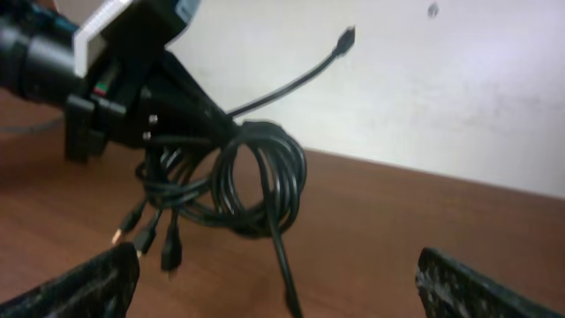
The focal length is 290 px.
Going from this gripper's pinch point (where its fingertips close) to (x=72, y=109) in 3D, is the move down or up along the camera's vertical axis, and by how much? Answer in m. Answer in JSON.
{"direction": "up", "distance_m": 0.061}

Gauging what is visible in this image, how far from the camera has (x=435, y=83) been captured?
0.57m

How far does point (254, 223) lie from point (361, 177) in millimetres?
491

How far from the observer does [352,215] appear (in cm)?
53.8

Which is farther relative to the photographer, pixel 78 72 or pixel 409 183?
pixel 409 183

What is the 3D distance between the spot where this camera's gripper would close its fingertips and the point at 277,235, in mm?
97

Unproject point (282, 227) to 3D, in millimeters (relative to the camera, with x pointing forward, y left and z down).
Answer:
(196, -2, 48)

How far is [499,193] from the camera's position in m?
0.59

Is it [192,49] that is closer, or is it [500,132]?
[500,132]

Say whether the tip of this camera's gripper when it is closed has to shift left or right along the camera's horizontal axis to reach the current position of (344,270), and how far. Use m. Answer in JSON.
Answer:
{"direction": "right", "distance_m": 0.098}

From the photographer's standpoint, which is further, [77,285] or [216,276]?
[216,276]

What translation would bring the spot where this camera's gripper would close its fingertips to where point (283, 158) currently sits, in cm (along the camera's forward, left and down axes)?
(10.0, -0.3, -3.4)

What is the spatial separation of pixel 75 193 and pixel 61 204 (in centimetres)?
3.9

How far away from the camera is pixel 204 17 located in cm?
70.0

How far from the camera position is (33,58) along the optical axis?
0.525 ft

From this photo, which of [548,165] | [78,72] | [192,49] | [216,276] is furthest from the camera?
[192,49]

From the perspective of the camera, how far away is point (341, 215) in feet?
1.77

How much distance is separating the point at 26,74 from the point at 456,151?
689 millimetres

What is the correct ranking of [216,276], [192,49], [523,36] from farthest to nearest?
1. [192,49]
2. [523,36]
3. [216,276]

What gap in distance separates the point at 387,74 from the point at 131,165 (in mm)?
626

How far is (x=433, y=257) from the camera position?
86 millimetres

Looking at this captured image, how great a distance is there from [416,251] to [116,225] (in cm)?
52.2

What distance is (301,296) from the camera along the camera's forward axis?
397 millimetres

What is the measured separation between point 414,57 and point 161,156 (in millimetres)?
530

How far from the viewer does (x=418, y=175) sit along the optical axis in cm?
65.0

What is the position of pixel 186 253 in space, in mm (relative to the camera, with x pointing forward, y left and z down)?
(461, 151, 155)

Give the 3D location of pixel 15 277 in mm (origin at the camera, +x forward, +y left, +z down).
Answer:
(425, 395, 179)
